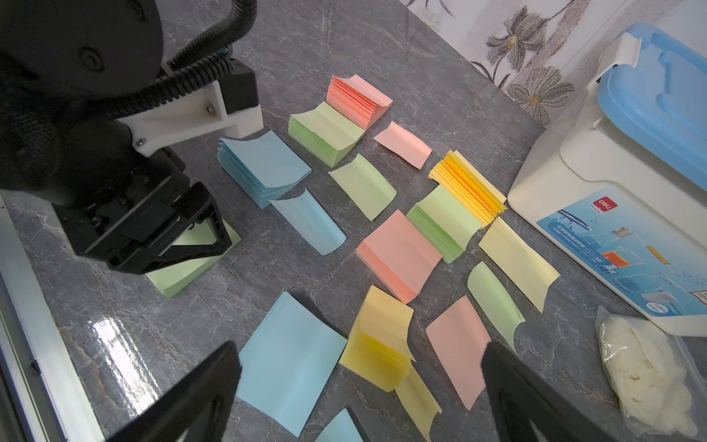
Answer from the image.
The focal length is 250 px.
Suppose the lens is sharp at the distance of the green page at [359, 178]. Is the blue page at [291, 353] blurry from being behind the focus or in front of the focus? in front of the focus
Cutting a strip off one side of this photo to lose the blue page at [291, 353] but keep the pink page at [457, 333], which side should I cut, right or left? left
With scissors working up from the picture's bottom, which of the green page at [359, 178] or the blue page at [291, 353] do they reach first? the blue page
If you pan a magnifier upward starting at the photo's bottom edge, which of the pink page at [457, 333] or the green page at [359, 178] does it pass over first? the pink page
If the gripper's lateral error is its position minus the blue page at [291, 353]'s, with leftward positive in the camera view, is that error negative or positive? negative
